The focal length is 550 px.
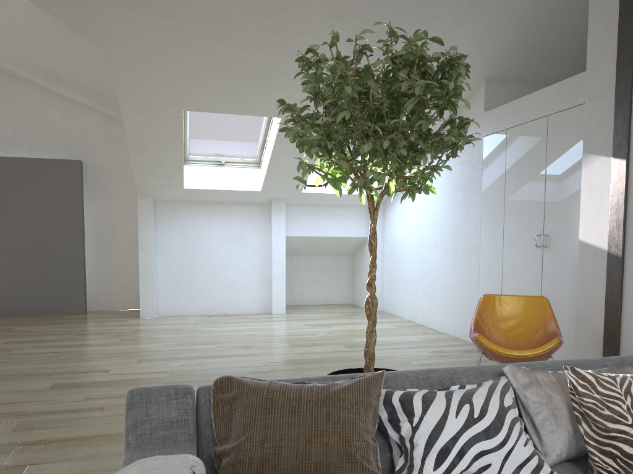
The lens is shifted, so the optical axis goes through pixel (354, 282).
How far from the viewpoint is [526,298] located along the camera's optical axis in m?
4.36

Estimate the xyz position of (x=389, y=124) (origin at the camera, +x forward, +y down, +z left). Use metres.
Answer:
(2.11, -0.61, -0.14)

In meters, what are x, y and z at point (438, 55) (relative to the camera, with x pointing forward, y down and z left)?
(1.99, -0.83, -0.31)

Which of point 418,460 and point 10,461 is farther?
point 10,461

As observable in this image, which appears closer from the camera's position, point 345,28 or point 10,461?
point 10,461

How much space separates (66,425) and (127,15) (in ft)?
10.7

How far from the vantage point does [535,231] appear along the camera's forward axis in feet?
16.4

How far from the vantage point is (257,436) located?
61.6 inches

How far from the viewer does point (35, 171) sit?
776 centimetres

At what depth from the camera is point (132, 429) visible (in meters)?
1.63

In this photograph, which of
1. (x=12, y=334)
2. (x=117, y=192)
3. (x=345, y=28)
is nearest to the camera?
(x=345, y=28)

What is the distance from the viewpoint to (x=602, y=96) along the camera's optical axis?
13.0 ft

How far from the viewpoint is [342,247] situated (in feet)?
29.8

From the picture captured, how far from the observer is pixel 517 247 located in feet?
17.3

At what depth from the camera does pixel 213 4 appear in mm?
4464

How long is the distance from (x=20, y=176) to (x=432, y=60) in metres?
7.55

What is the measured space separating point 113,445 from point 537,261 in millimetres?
3729

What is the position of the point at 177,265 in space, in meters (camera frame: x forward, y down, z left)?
(7.93, -0.24, 2.56)

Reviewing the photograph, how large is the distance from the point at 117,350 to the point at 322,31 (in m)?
3.66

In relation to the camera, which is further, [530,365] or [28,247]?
[28,247]

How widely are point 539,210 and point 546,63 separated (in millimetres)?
1784

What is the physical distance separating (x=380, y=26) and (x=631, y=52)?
216 centimetres

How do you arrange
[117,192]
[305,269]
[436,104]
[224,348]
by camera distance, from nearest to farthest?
[436,104], [224,348], [117,192], [305,269]
